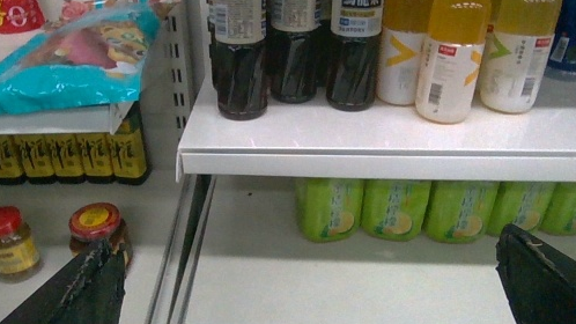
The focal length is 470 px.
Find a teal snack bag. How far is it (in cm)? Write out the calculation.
Position in the image: (396, 203)
Endpoints: (362, 209), (425, 210)
Size in the image = √((425 − 362)² + (210 − 209)²) = 63 px
Actual size ≈ 9.7 cm
Distance = focal length × actual size / size in the image = 470 × 9.7 / 63 = 72.4 cm
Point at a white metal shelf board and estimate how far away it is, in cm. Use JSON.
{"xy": [419, 144], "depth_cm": 52.6}
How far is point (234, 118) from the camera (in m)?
0.587
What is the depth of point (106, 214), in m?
0.670
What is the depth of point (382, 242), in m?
0.755
